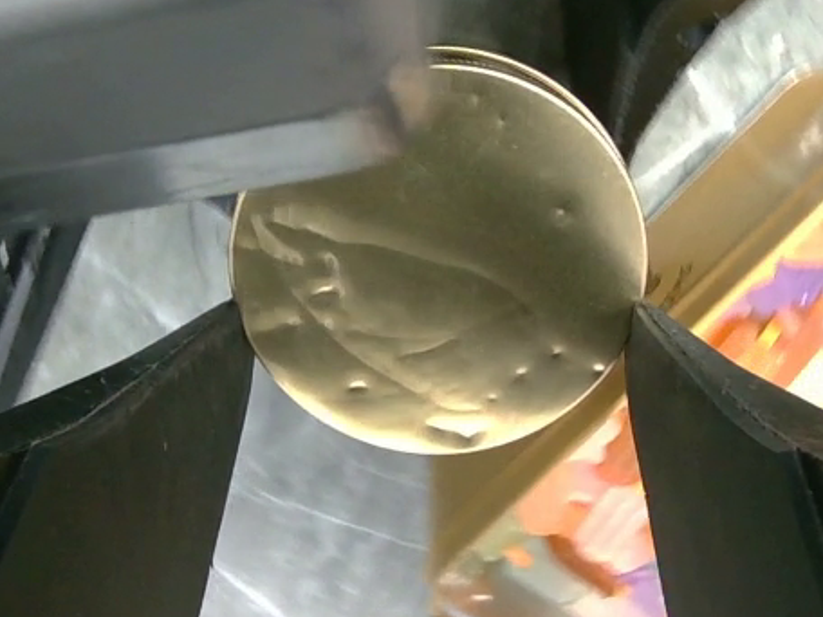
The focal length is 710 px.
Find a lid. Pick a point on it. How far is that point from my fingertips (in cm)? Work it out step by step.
Where the fingertips would meet: at (436, 320), depth: about 14.9 cm
Lid: at (439, 264), depth: about 13.6 cm
Forward = object depth - fingertip depth = 13.6 - 14.9 = -1.3 cm
Right of the fingertips: about 0.1 cm
Down from the fingertips: about -1.2 cm
Distance = sqrt(forward^2 + right^2 + down^2) = sqrt((-1.3)^2 + 0.1^2 + (-1.2)^2) = 1.8 cm
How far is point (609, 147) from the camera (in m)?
0.13
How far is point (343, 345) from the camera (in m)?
0.14
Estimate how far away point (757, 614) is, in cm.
7.9
